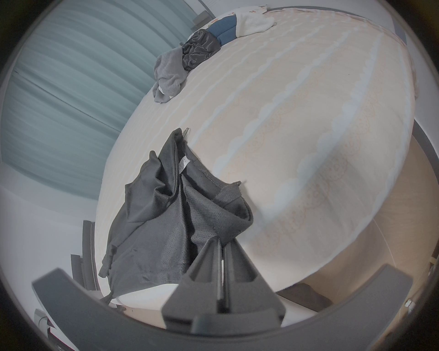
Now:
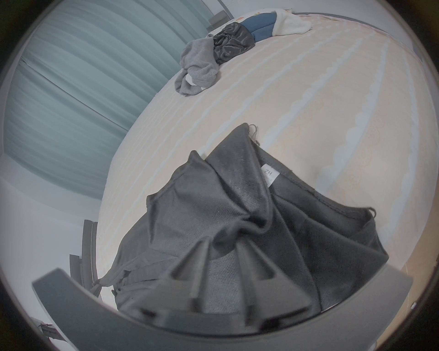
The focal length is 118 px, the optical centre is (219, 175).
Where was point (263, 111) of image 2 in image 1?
[197, 117]
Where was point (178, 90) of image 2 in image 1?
[154, 98]
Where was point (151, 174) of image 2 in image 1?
[132, 171]
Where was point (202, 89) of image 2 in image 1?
[170, 97]
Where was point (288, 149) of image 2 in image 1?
[202, 145]
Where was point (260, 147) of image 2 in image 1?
[187, 144]
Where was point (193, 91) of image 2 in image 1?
[164, 100]
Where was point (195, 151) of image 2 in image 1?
[153, 151]
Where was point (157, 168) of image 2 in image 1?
[136, 166]
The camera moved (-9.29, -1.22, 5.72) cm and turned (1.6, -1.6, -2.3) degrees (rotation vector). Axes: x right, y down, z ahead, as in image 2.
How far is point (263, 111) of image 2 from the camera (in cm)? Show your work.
Match in image 1: (197, 117)
Lens distortion: too large to triangulate
Estimated depth ~ 15.0 cm
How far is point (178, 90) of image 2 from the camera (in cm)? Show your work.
Match in image 1: (154, 98)
Lens distortion: too large to triangulate
Estimated depth ~ 38.2 cm
